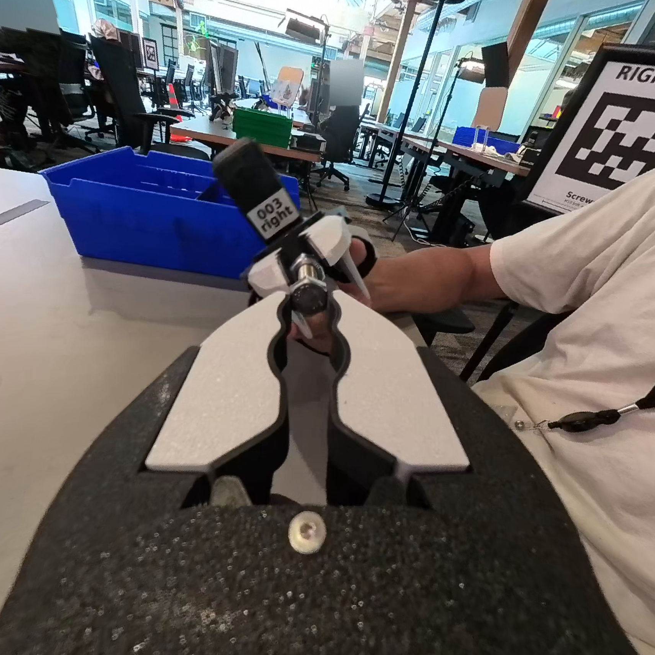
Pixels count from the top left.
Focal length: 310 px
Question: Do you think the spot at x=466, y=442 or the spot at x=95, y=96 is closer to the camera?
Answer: spot at x=466, y=442

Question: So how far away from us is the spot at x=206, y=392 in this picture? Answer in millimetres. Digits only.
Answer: 78

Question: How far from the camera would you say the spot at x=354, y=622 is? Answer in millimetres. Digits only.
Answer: 42

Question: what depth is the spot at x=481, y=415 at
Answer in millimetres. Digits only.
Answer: 76

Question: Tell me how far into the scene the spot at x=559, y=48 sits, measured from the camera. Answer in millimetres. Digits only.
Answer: 4216

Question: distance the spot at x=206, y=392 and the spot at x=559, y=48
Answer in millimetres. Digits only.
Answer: 6446

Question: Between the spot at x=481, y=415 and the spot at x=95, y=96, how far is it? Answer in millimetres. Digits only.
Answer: 5007

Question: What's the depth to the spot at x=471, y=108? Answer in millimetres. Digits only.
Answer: 4581

